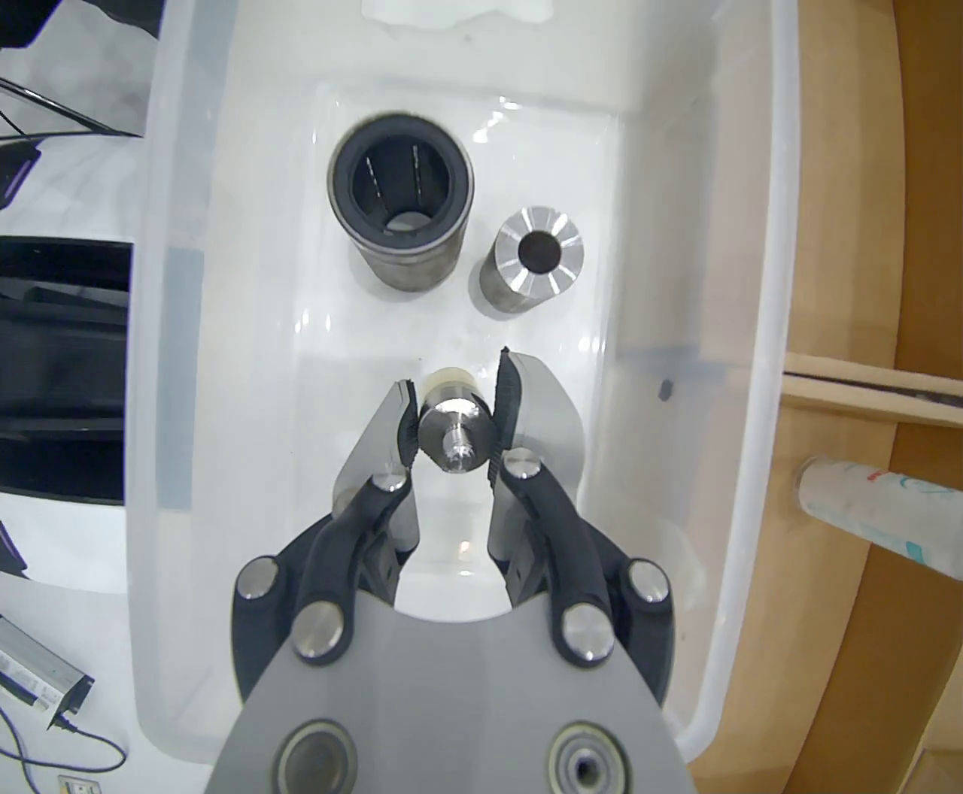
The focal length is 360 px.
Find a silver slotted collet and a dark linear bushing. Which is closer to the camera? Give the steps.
Silver slotted collet: pixel (530, 260), depth ≈ 15.3 cm
Dark linear bushing: pixel (400, 219), depth ≈ 18.9 cm
Depths: 15.3 < 18.9
Answer: silver slotted collet
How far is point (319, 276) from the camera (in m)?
0.190
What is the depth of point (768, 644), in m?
0.227
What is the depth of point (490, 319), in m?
0.201
